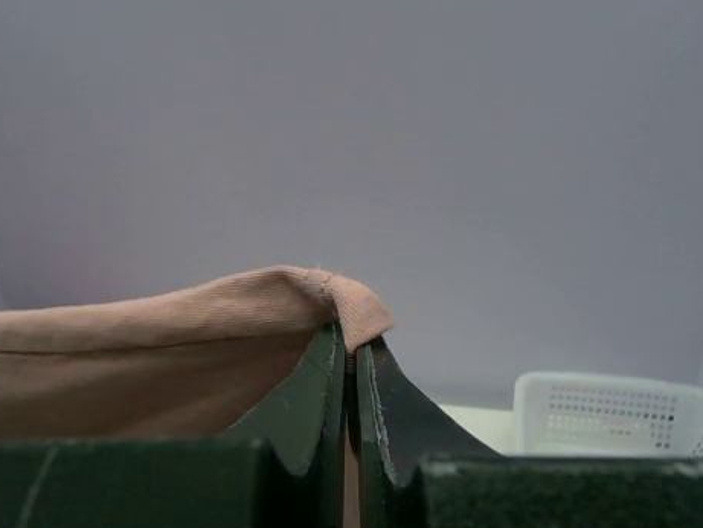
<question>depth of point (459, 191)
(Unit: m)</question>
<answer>0.822 m</answer>
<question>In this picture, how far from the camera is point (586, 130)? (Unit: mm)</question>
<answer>748 mm</answer>
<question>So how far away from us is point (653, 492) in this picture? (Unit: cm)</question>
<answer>3.2 cm</answer>
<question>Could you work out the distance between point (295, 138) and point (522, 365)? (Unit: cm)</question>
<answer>48.3 cm</answer>
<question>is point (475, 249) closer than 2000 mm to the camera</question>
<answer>yes</answer>
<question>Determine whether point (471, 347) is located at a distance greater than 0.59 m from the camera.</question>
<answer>yes</answer>
